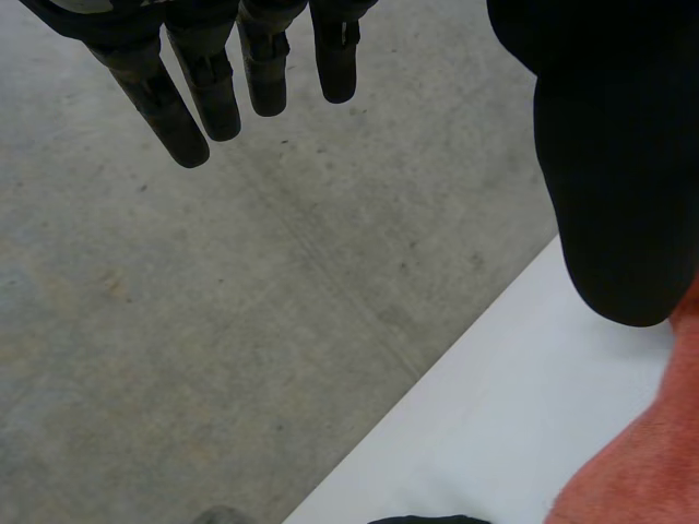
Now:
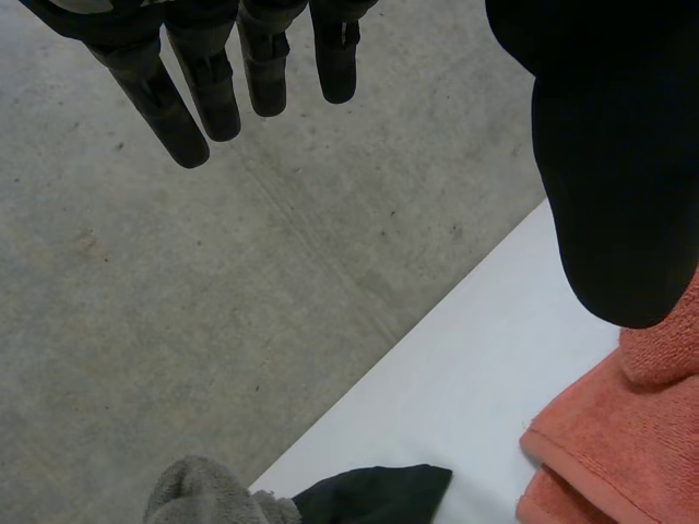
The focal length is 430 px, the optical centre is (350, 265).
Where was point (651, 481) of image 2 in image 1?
out of view
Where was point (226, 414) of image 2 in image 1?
[249, 455]
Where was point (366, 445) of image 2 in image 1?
[395, 490]
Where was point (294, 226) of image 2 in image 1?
[314, 261]
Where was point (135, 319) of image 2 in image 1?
[158, 359]
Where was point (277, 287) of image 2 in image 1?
[299, 323]
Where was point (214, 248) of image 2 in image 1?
[235, 285]
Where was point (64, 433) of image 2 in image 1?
[87, 478]
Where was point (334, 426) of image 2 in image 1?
[360, 467]
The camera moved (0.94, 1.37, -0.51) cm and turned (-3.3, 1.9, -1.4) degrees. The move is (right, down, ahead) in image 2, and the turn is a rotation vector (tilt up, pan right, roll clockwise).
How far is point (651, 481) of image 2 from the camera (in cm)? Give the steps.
Match in image 1: out of view, so can't triangulate
Depth ≈ 22.9 cm
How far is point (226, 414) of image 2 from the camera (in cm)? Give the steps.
Match in image 1: (249, 455)
Lens distortion: small
Corrected for the turn = (249, 455) rotated by (3.3, -1.9, 1.4) degrees = (232, 425)
Shift in y = 425 - 414 = 11 px
Pixels from centre = 425 - 265 = 160 px
Depth = (focal length × move down - pixels from centre × move ahead) / shift = (430 × 1.37 - 160 × (-0.51)) / 11 = (589.1 - (-81.6)) / 11 = 670.7 / 11 = 61.0 cm
